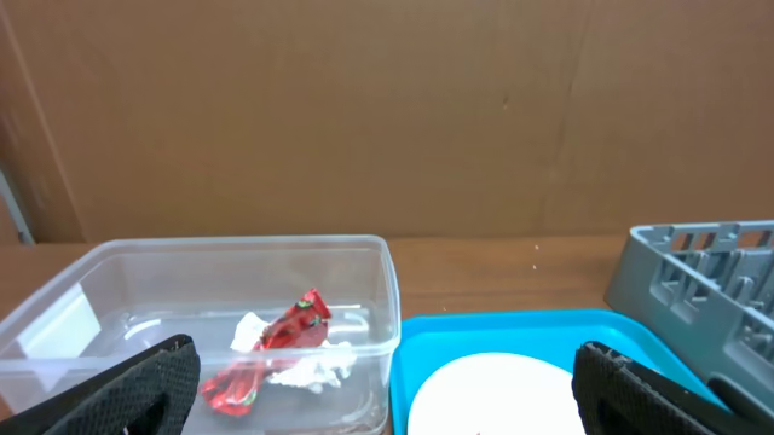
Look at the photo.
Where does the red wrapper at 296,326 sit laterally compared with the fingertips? left 8.7 centimetres
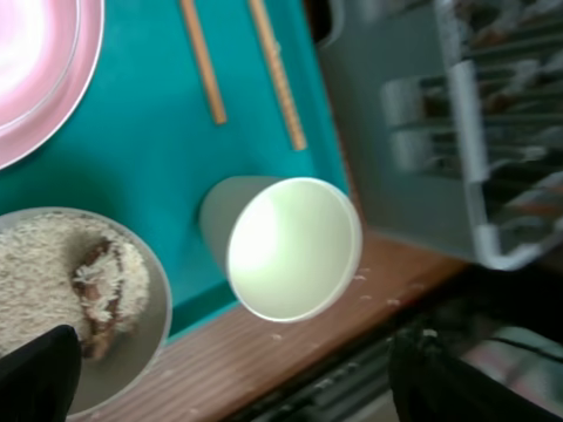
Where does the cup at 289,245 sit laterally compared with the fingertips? right 3.5 centimetres
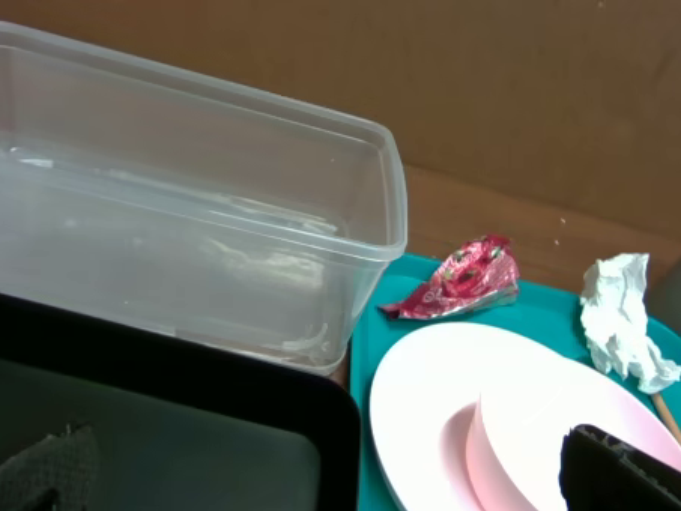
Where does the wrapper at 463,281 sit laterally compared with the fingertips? right 10.7 centimetres
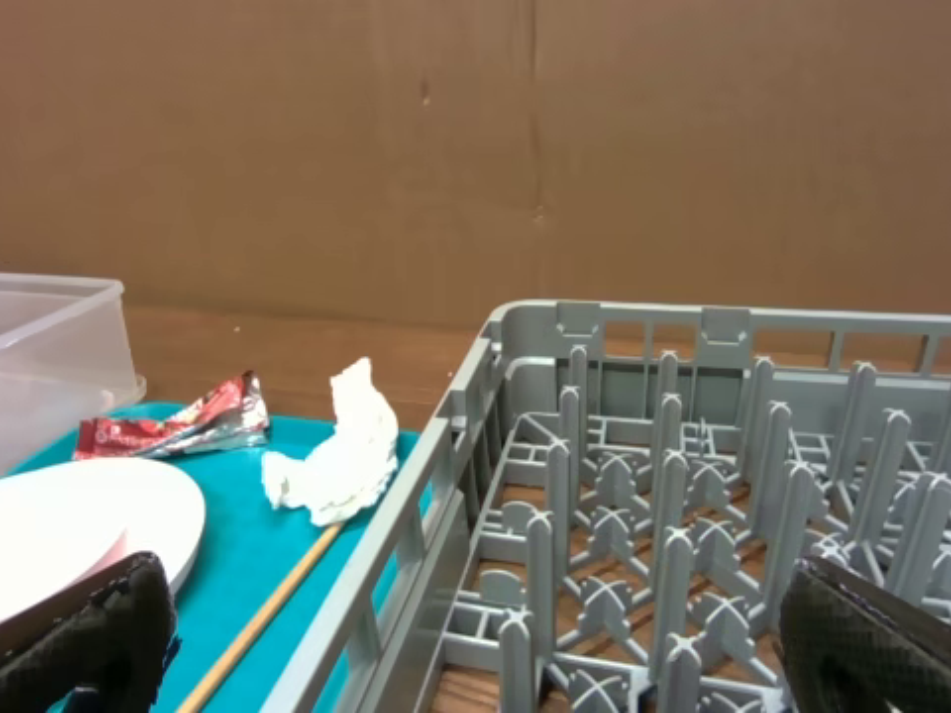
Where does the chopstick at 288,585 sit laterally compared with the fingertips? left 10.0 centimetres
